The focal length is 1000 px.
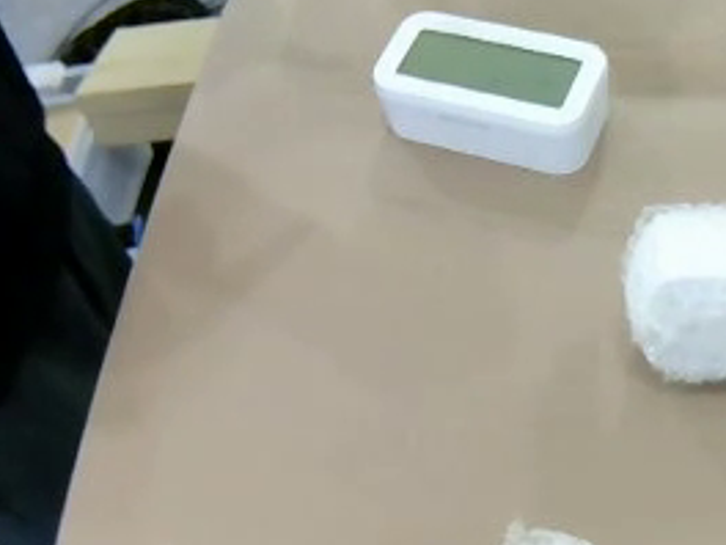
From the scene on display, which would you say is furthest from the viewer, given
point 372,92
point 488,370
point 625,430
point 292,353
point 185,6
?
point 185,6

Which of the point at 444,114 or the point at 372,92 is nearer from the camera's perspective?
the point at 444,114

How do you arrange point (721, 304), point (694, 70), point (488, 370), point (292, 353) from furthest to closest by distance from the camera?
point (694, 70) > point (292, 353) > point (488, 370) > point (721, 304)

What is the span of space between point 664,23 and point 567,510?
0.343 meters

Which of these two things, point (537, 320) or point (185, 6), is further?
point (185, 6)

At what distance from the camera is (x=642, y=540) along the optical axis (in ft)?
1.512

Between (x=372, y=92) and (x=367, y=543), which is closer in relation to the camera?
(x=367, y=543)

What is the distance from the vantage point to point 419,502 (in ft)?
1.645

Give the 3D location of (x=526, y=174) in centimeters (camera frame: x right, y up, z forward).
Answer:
(9.8, 5.9, 59.5)

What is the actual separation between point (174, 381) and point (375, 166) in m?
0.181

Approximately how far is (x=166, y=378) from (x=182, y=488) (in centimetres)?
7.1

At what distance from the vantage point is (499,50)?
594 mm

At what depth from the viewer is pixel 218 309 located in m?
0.598

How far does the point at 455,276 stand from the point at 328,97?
174 mm

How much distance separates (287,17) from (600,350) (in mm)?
357

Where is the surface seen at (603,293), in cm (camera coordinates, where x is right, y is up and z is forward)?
(13.2, -1.1, 53.9)

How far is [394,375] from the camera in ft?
1.787

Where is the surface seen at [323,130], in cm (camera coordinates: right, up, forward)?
(-2.7, 9.3, 65.4)

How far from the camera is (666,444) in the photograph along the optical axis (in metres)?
0.484

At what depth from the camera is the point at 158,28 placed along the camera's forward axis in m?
1.822

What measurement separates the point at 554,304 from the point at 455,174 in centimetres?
11.2

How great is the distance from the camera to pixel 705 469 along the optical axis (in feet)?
1.549

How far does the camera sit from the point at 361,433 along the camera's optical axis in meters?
0.531
